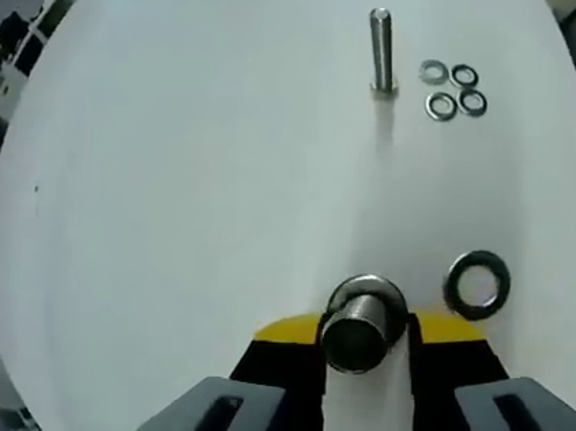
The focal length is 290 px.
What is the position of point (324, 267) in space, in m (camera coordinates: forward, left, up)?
(0.147, -0.018, -0.027)

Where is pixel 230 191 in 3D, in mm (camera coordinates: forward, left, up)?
(174, 35, 14)

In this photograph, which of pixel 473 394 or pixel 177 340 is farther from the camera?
pixel 177 340

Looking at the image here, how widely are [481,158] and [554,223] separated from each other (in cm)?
5.9

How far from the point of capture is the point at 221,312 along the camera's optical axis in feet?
0.533

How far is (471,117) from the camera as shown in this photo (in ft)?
0.436

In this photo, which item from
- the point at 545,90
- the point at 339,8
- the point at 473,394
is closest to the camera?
the point at 473,394

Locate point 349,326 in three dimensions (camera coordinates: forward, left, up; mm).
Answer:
(77, -16, -32)

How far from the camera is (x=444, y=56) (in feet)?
0.475

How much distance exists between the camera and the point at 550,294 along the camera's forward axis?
0.333 ft

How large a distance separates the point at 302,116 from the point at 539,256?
0.527 feet

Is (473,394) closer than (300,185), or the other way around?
(473,394)

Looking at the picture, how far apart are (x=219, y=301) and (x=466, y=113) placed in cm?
18.2

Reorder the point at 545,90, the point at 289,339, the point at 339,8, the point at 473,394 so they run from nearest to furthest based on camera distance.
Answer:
the point at 473,394, the point at 289,339, the point at 545,90, the point at 339,8

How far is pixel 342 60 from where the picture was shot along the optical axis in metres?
0.168

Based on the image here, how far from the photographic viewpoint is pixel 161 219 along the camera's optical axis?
0.190 metres

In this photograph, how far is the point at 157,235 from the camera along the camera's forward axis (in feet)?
0.620

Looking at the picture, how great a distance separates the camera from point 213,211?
176 mm

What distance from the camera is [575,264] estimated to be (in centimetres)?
9.8

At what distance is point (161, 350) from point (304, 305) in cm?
11.5

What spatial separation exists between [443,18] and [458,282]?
0.602 ft

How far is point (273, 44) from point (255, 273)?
0.162 metres
